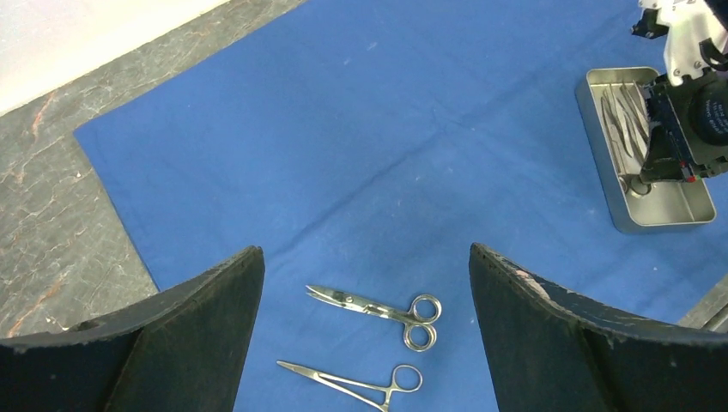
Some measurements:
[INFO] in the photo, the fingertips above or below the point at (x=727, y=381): above
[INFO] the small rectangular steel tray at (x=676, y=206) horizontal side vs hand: right
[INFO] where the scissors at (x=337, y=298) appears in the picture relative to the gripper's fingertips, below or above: below
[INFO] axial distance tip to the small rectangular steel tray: 173 mm
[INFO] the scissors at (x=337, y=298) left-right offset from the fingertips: left by 30 mm
